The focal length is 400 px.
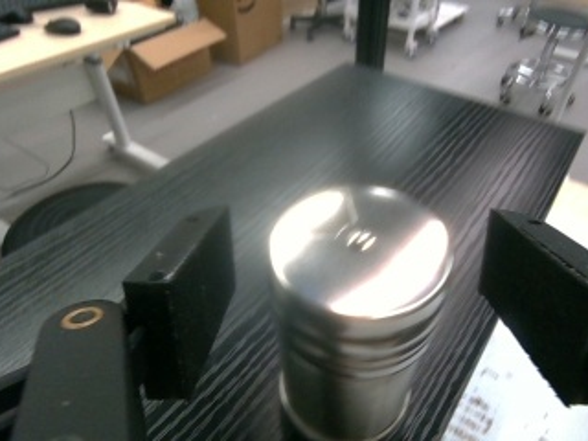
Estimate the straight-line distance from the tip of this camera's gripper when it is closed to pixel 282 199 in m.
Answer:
0.111

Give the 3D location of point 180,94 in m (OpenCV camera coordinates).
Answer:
(-0.627, -0.703, 2.269)

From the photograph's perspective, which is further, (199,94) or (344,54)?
(344,54)

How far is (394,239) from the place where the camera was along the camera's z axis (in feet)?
0.275

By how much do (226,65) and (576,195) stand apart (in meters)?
2.349

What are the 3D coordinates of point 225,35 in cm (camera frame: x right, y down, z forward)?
(-38.5, -104.2, 227.4)

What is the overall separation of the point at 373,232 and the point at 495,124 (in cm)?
23.5

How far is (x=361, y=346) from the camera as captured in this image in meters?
0.078

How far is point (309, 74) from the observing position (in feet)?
8.033

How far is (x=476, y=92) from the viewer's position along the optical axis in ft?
7.207

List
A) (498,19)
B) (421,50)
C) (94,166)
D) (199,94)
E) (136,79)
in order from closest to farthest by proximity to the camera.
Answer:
(94,166) → (136,79) → (199,94) → (421,50) → (498,19)

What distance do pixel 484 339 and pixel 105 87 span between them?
168.2cm

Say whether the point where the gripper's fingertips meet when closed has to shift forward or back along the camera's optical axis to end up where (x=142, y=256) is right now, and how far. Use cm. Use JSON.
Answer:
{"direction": "forward", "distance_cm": 8.1}

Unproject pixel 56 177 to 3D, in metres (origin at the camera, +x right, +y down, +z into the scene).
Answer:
(-1.002, -0.182, 1.742)

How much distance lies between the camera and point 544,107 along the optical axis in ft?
6.495

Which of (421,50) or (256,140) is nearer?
(256,140)

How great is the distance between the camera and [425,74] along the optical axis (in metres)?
2.384

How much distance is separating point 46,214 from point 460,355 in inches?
38.30

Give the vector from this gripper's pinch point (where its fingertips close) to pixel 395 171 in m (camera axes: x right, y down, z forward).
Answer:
(0.044, -0.031, 0.124)

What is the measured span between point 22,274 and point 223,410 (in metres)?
0.116

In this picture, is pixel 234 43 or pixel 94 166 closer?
pixel 94 166

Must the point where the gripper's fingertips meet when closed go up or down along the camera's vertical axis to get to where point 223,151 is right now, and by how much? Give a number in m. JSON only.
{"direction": "up", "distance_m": 0.045}

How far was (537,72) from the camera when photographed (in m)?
2.069

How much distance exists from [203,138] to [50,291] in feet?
6.025

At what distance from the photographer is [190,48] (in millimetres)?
2131

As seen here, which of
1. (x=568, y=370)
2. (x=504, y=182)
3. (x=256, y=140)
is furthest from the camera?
(x=256, y=140)

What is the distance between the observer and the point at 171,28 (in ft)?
7.130
